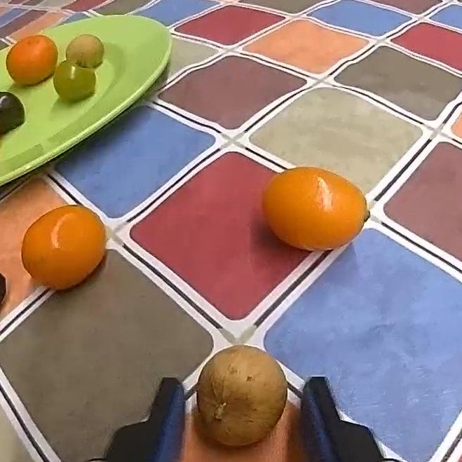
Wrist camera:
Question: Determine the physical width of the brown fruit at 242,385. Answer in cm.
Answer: Somewhere near 2.4 cm.

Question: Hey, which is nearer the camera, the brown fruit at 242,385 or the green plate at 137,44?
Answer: The brown fruit.

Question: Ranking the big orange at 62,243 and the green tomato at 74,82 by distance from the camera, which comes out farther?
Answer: Probably the green tomato.

